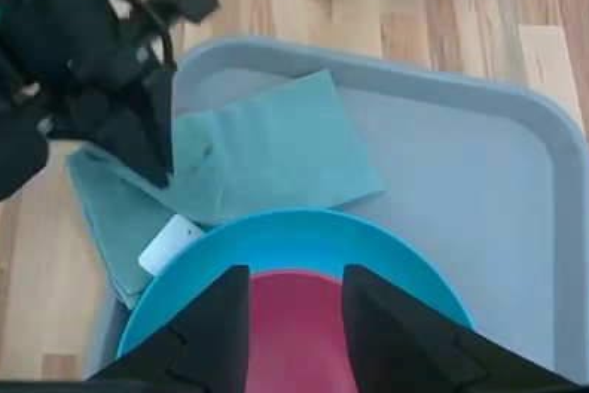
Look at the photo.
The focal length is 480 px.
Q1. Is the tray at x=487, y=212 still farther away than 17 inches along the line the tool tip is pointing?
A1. No

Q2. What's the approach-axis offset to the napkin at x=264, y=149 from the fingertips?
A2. 0.284 meters

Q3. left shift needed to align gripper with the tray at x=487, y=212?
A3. No

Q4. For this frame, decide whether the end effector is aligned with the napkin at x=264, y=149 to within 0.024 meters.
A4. No

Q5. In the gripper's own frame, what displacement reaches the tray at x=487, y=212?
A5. 0.182 meters right, then 0.090 meters down, then 0.267 meters forward

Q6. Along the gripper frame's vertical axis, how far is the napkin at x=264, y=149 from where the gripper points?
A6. 0.043 meters down

